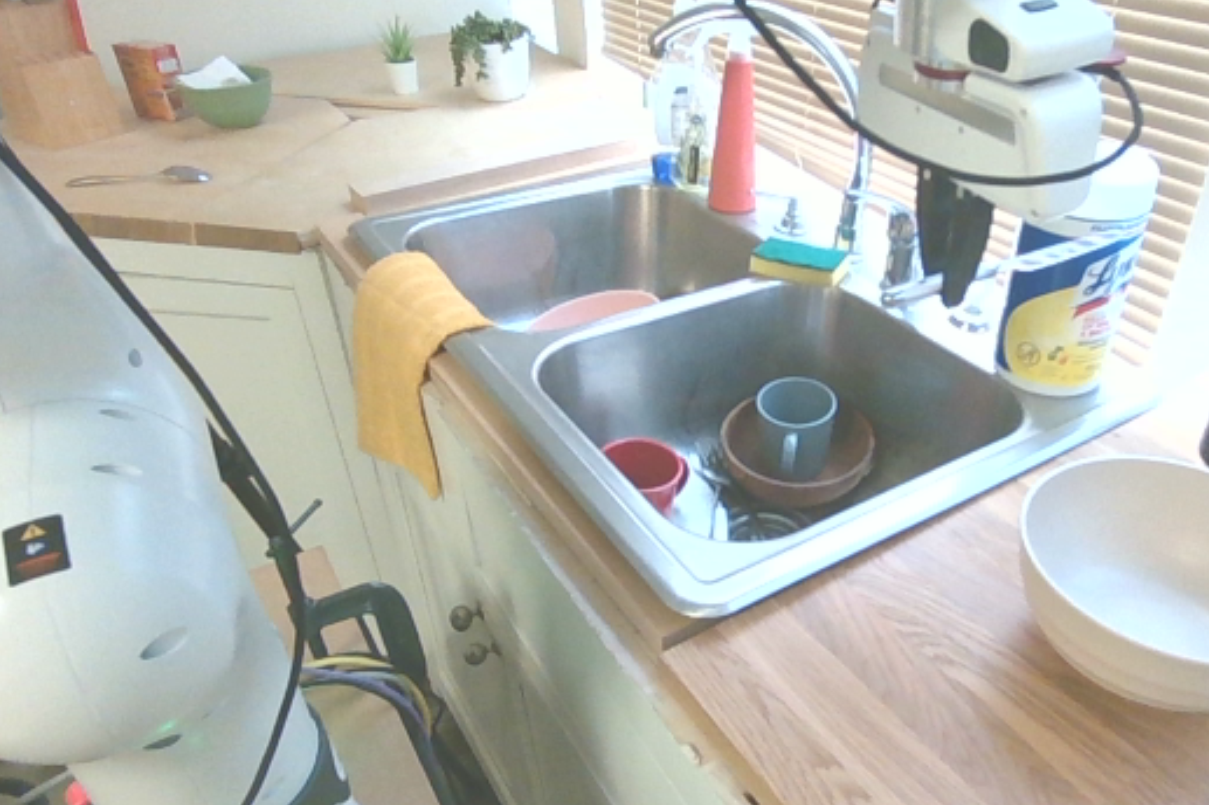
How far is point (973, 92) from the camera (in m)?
0.534
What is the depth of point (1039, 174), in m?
0.503
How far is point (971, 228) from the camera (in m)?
0.601
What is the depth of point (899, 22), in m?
0.537
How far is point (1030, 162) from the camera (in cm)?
50.7
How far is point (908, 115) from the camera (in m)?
0.600
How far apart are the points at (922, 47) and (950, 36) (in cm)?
2.3
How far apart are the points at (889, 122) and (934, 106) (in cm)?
5.3
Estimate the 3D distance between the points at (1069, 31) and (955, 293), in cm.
19.7
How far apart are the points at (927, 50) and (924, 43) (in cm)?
0.4
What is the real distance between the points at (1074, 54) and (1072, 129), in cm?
3.7
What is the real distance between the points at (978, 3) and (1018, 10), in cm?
2.1
